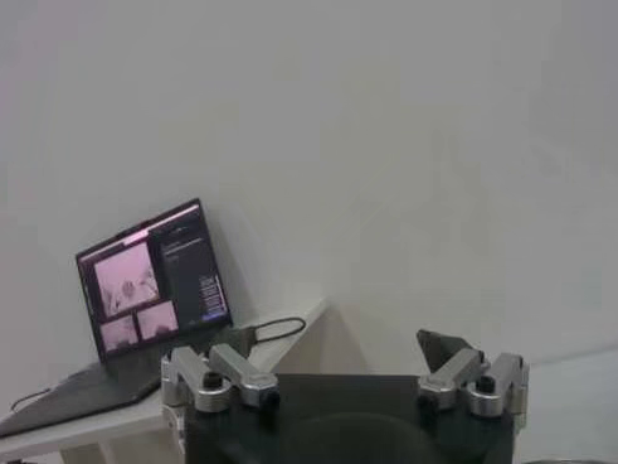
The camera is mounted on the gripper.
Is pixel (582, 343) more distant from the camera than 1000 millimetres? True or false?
false
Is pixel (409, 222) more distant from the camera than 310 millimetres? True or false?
true
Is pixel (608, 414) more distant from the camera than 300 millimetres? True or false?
true
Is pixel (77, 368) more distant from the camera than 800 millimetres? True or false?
true
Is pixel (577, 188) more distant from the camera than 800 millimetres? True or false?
false
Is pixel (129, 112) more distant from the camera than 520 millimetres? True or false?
true
